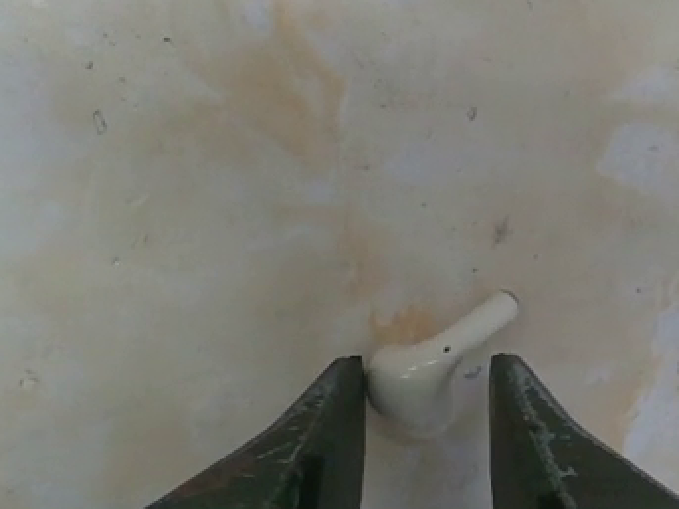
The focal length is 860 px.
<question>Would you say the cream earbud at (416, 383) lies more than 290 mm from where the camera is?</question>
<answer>no</answer>
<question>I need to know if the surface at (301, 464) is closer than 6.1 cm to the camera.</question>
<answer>no</answer>
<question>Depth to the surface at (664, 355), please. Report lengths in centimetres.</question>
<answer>Depth: 16.9 cm.</answer>
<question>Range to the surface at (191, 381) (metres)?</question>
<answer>0.147 m from the camera.</answer>
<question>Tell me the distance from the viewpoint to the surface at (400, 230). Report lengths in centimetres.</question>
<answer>Close to 15.0 cm.</answer>
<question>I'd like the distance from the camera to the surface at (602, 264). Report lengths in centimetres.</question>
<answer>16.1 cm, roughly.</answer>
